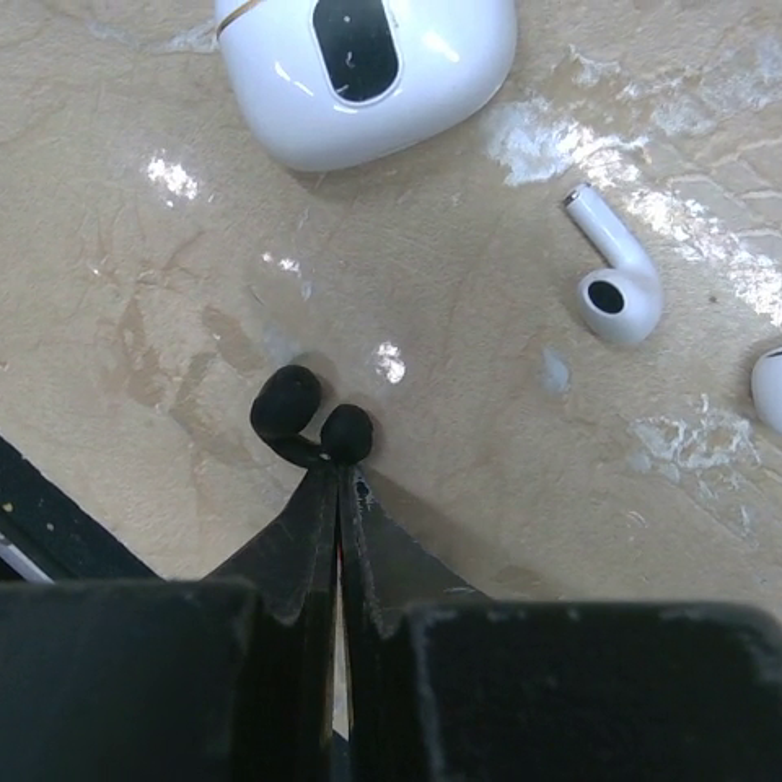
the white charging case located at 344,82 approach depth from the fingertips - 32 millimeters.
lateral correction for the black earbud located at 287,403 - Left.
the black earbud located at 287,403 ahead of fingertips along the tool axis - 10 millimeters.
